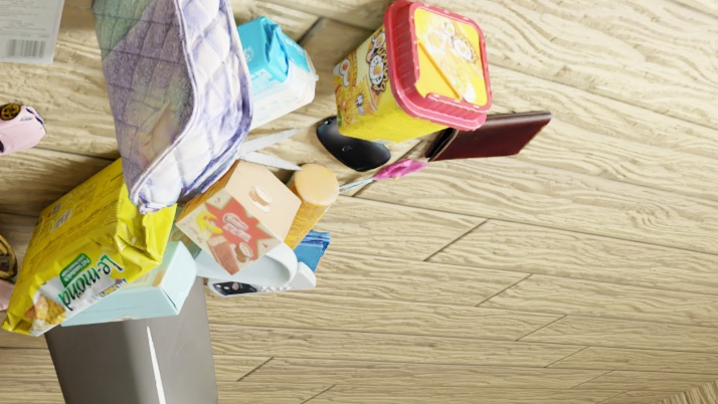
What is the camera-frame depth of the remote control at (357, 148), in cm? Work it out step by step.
Edge pixels: (316, 126), (384, 165)
Actual size across the line of sight ~ 9.0 cm
Size in the image = sqrt((384 - 316)**2 + (165 - 126)**2) = 78 px
Focal length ~ 920 px
Distance = focal length * actual size / size in the image = 920 * 9.0 / 78 = 106.2 cm
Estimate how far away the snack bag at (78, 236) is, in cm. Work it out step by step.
Edge pixels: (2, 326), (176, 209)
Actual size across the line of sight ~ 23.0 cm
Size in the image = sqrt((176 - 2)**2 + (326 - 209)**2) = 210 px
Distance = focal length * actual size / size in the image = 920 * 23.0 / 210 = 100.8 cm
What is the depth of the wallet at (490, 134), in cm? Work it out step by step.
Edge pixels: (426, 156), (551, 115)
Actual size across the line of sight ~ 15.5 cm
Size in the image = sqrt((551 - 426)**2 + (156 - 115)**2) = 132 px
Distance = focal length * actual size / size in the image = 920 * 15.5 / 132 = 108.0 cm
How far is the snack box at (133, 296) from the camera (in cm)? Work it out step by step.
Edge pixels: (66, 326), (180, 241)
Actual size across the line of sight ~ 16.8 cm
Size in the image = sqrt((180 - 66)**2 + (326 - 241)**2) = 142 px
Distance = focal length * actual size / size in the image = 920 * 16.8 / 142 = 108.8 cm
